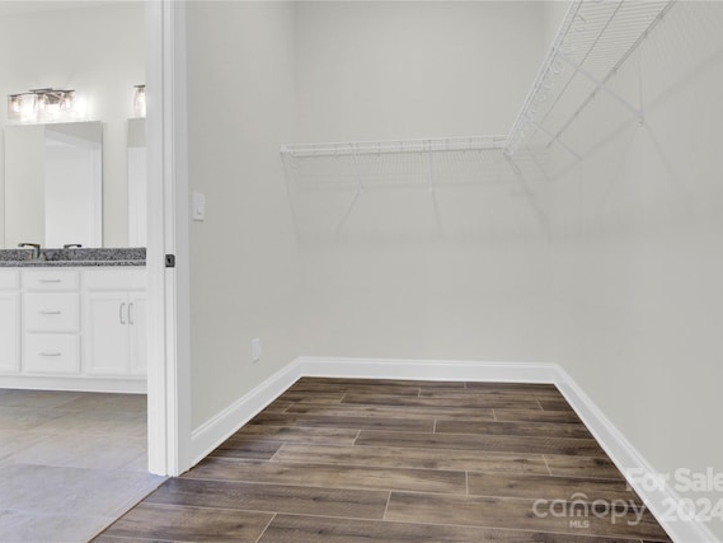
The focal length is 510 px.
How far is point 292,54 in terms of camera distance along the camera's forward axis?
3518 millimetres

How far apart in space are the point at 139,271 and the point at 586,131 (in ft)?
8.68

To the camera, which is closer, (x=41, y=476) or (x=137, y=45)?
(x=41, y=476)

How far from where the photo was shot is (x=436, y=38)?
346 cm

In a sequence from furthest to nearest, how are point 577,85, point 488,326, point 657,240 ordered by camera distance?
point 488,326 > point 577,85 > point 657,240

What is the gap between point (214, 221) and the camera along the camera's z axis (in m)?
2.25

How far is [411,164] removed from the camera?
11.4 feet

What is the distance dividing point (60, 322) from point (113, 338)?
0.38 m

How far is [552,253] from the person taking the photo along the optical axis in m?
3.29

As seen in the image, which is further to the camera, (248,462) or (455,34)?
(455,34)

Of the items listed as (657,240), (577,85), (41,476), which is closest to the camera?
(657,240)

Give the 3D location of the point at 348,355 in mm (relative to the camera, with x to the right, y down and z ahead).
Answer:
(-89, 581, 3559)

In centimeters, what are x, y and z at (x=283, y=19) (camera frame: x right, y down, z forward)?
(-50, -163, 331)

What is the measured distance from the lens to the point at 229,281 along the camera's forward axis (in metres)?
2.41

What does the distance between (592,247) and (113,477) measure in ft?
7.45

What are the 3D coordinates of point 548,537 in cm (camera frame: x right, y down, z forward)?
(55, 78, 152)

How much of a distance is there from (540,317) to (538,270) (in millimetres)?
306

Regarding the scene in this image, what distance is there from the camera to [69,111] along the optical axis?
3.89 m

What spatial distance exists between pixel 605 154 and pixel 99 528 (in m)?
2.32

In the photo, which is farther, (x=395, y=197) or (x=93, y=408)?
(x=395, y=197)

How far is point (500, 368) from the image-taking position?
3.39 m

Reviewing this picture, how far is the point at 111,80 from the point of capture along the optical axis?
3834 millimetres

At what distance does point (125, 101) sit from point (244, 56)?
1.67 m
